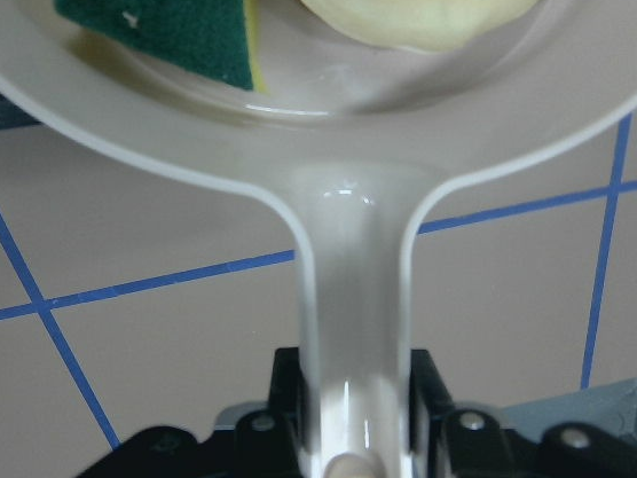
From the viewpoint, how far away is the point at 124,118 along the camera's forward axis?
6.09 inches

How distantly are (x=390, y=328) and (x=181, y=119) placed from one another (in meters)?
0.093

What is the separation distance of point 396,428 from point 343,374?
2.0 centimetres

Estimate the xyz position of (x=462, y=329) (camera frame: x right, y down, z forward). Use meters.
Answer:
(0.133, 0.084, 0.495)

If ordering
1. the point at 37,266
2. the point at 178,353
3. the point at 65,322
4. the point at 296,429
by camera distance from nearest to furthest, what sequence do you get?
the point at 296,429, the point at 37,266, the point at 65,322, the point at 178,353

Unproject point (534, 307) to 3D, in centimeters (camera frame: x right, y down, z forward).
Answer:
(20.0, 6.4, 49.6)

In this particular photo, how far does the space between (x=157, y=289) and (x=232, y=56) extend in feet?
0.921

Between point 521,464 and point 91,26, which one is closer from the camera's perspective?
point 521,464

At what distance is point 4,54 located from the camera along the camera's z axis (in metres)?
0.139

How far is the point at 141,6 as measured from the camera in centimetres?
17.5

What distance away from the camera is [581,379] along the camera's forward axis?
0.554 meters

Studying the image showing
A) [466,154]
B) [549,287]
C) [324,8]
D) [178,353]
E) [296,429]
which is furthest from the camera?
[549,287]

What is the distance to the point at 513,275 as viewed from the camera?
0.475 meters

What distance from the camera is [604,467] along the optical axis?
0.309 ft

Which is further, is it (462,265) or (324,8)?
(462,265)

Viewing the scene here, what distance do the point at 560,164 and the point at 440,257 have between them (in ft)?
0.393

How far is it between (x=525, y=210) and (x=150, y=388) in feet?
1.167

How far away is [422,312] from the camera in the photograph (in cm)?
47.8

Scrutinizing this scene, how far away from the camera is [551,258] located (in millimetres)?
472

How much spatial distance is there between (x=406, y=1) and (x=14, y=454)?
0.510 metres

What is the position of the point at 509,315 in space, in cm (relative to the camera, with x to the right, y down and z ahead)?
(17.7, 7.1, 49.6)

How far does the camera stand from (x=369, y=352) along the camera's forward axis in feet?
0.471
